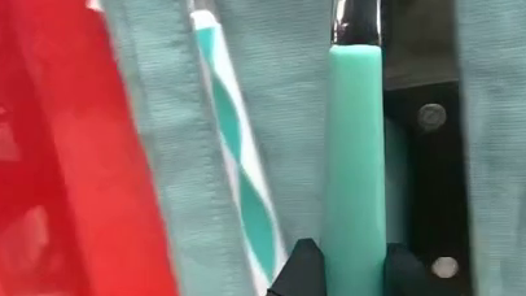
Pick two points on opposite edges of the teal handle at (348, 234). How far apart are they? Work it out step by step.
Real span: about 1.4 cm
Endpoints: (323, 234), (385, 234)
Span in pixels = 385 - 323 = 62 px
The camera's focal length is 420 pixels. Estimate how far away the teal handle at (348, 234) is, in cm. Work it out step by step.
Distance from the camera = focal length * real span / span in pixels = 420 * 1.4 / 62 = 9.5 cm
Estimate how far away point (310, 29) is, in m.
0.111
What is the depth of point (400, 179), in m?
0.115
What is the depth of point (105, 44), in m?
0.119
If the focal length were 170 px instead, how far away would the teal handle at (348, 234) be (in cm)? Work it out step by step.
Distance from the camera = focal length * real span / span in pixels = 170 * 1.4 / 62 = 3.8 cm
